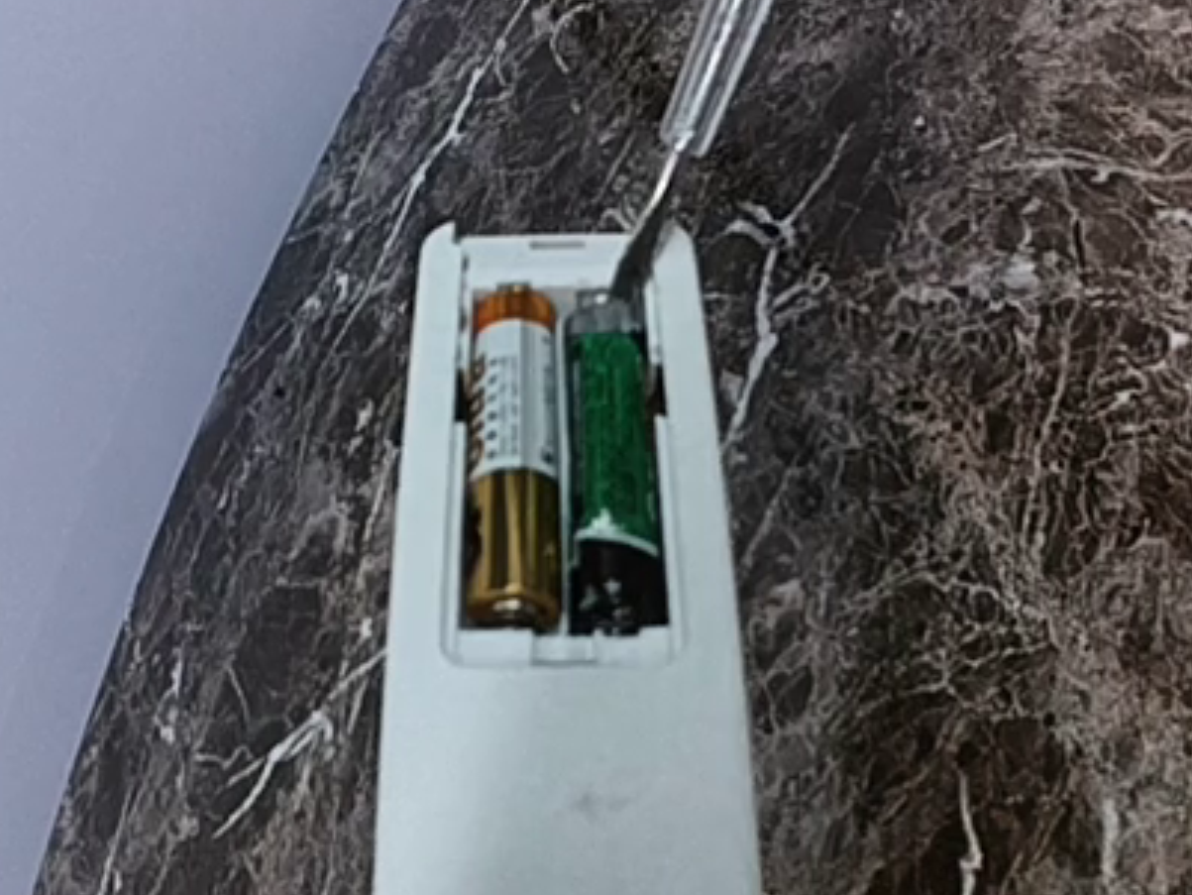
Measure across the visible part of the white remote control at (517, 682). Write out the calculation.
True size ≈ 3.4 cm
Edges: (384, 682), (744, 682)
Apparent size = 744 − 384 = 360 px
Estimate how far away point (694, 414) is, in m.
0.111
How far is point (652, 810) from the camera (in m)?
0.087
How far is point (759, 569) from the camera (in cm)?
27.7
